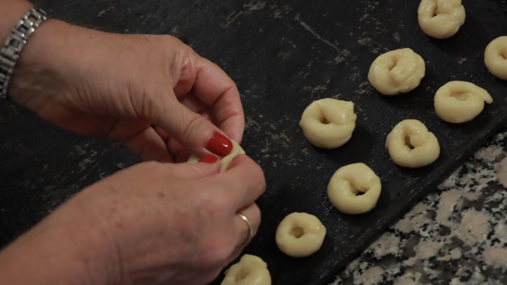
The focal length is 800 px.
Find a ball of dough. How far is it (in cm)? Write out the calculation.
Position in the image: (397, 71)
Endpoints: (368, 80), (423, 63)
Size in the image = sqrt((423 - 368)^2 + (80 - 63)^2) = 58 px
Physical size: about 4.2 cm
Distance = focal length * physical size / size in the image = 800 * 4.2 / 58 = 57.9 cm
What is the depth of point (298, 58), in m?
0.616
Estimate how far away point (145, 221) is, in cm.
40.5
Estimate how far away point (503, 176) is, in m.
0.540
